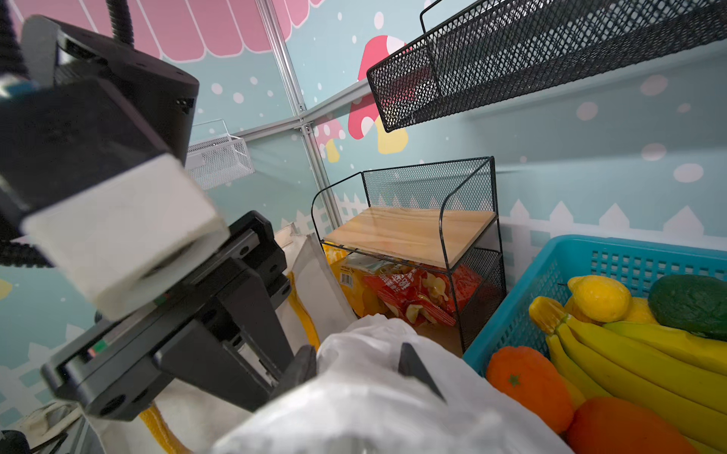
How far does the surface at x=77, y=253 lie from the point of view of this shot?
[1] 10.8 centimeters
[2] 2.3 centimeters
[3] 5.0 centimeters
3
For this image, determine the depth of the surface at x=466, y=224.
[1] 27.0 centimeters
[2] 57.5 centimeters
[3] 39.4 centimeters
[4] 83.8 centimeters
3
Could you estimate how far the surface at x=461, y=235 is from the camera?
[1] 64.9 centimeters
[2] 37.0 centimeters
2
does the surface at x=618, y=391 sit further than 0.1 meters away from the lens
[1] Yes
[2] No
1
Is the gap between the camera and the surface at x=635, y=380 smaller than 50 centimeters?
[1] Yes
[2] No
1
